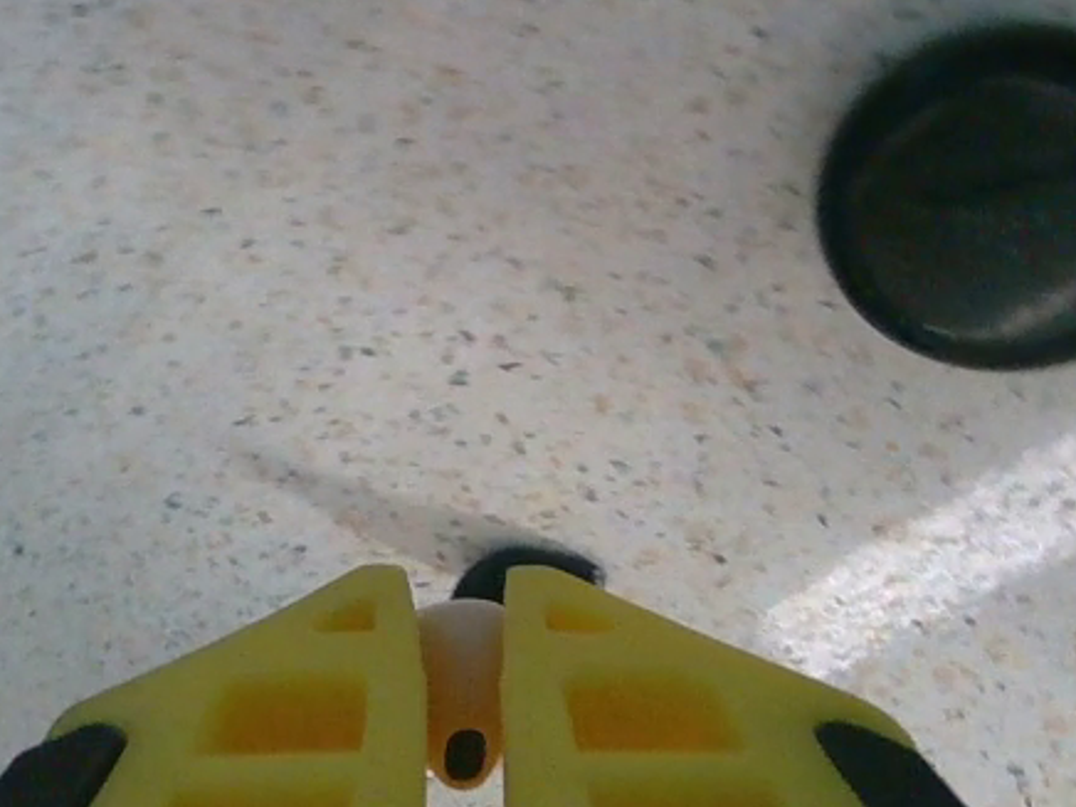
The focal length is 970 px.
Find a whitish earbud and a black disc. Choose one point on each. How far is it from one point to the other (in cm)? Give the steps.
Whitish earbud: at (460, 709), depth ≈ 8.4 cm
Black disc: at (1020, 193), depth ≈ 12.5 cm
Difference in the image plane ≈ 8.8 cm
Depth difference = 12.5 − 8.4 = 4.1 cm
Distance = √(difference in the image plane² + depth difference²) = √(8.8² + 4.1²) = 9.7 cm
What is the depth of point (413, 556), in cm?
21.9
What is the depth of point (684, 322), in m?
0.173
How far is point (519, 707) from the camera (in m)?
0.066
